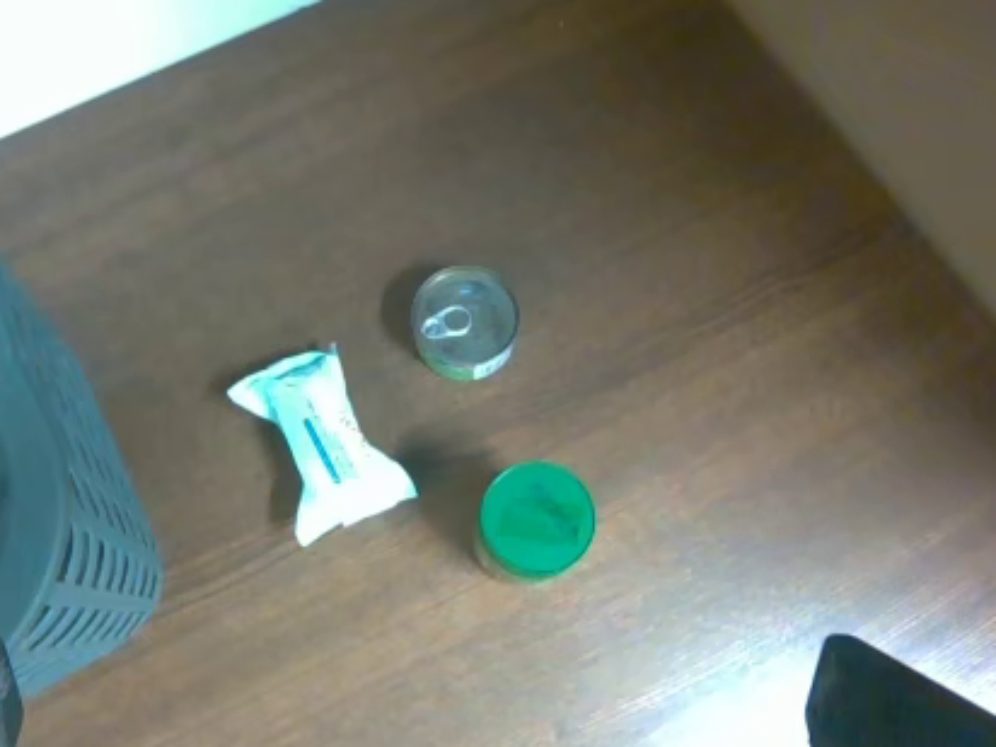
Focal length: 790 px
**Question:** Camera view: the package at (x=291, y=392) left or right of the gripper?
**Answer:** left

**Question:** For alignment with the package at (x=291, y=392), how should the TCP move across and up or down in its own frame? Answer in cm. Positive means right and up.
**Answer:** [-8.6, -14.8]

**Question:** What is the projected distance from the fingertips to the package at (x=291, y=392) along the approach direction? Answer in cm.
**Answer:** 40.3

